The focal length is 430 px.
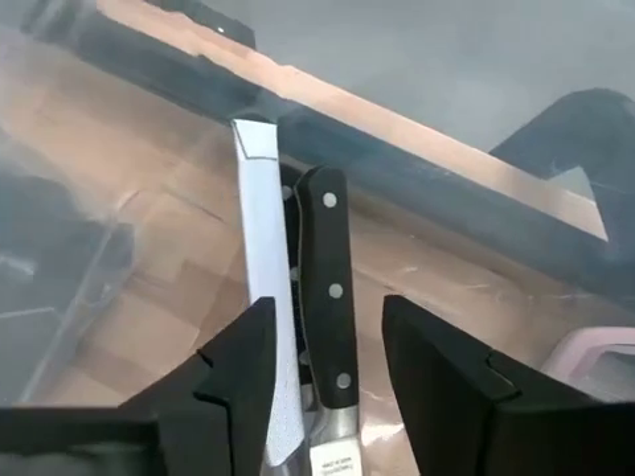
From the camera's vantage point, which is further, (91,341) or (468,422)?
(91,341)

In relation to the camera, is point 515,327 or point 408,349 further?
point 515,327

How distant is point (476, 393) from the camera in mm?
63

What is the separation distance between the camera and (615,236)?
0.210 metres

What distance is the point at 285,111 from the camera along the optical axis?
215 millimetres

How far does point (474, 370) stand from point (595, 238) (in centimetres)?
18.0

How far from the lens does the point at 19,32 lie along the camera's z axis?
0.755 feet

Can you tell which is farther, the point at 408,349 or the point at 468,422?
the point at 408,349

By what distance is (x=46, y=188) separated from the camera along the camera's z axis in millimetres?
218

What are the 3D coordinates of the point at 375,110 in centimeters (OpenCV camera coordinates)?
(2.9, -6.6, 22.3)

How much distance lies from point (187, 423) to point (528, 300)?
0.699 ft

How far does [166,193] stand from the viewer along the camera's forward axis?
22.0cm

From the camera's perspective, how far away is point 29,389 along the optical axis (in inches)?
7.95

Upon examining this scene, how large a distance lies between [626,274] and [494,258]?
2.31 inches

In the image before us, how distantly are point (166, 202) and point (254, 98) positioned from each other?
7.1cm

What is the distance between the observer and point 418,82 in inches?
9.22

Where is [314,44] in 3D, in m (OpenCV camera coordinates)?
(-0.002, -0.106, 0.233)
